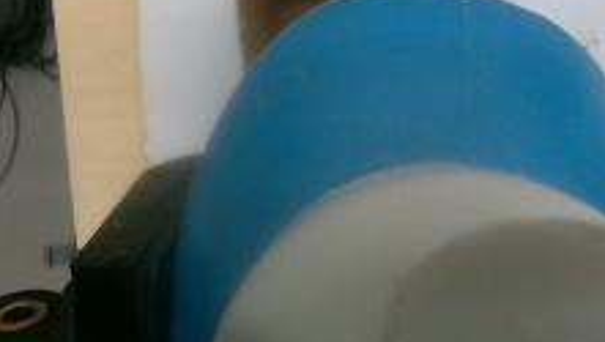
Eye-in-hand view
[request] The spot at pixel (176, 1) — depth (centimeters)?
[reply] It's about 51.7 cm away.
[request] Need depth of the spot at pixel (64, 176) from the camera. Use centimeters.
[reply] Roughly 124.5 cm.
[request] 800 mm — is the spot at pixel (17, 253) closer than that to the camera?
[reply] no
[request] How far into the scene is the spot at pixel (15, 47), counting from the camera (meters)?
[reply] Estimated at 1.223 m.
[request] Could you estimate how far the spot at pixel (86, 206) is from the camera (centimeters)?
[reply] 55.3 cm or so.
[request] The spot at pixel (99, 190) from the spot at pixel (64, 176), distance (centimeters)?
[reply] 76.0 cm or so.
